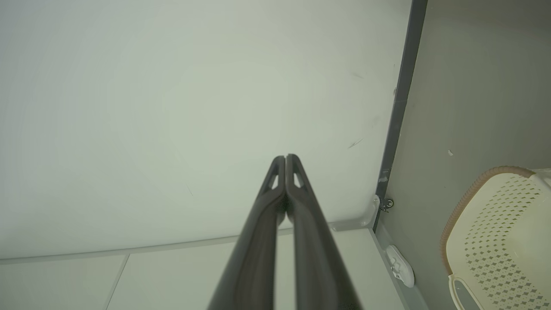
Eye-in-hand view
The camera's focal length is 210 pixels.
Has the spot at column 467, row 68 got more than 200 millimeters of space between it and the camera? yes
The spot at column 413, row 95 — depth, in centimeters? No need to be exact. about 66 centimeters
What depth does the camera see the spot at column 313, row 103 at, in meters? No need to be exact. about 0.67 meters
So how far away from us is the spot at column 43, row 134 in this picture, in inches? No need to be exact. about 24 inches
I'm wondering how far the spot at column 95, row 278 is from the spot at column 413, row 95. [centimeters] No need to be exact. about 138 centimeters
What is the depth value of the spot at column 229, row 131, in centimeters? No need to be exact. about 69 centimeters
